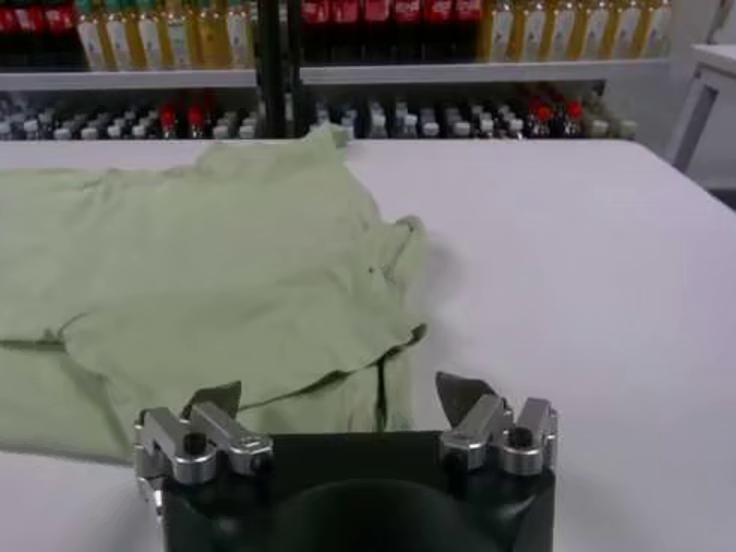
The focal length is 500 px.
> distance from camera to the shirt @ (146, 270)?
356 millimeters.
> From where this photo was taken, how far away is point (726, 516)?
222 millimeters.
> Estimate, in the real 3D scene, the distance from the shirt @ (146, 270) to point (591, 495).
311 millimeters.
